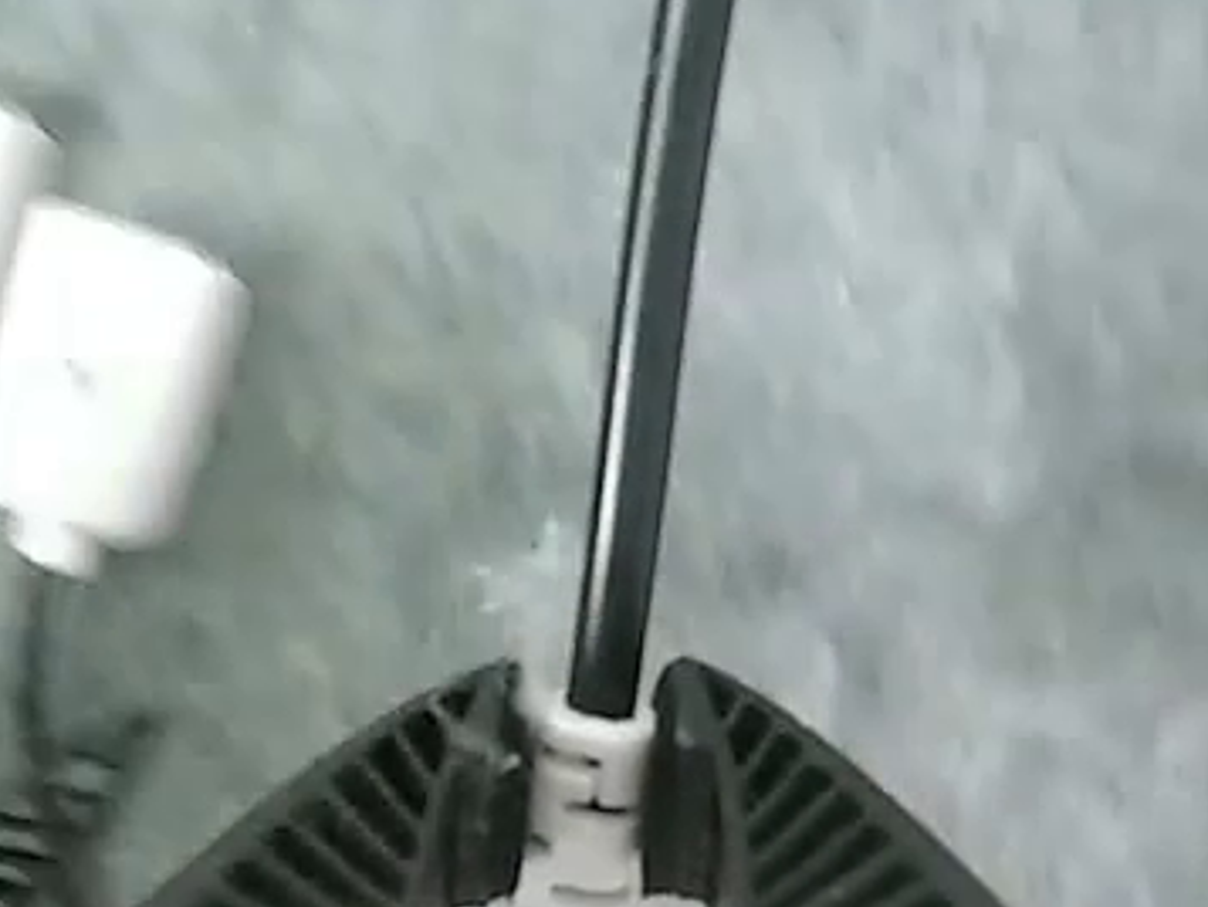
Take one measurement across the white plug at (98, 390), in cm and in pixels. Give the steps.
Actual size ≈ 6.1 cm
Endpoints: (42, 567), (149, 232)
Size in the image = √((149 - 42)² + (567 - 232)²) = 352 px
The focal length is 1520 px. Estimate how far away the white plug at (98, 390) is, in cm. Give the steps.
Distance = focal length · actual size / size in the image = 1520 · 6.1 / 352 = 26.3 cm
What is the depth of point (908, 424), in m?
0.266
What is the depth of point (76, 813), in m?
0.273
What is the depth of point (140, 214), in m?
0.272
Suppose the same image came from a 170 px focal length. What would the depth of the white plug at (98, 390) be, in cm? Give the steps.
Distance = focal length · actual size / size in the image = 170 · 6.1 / 352 = 2.9 cm
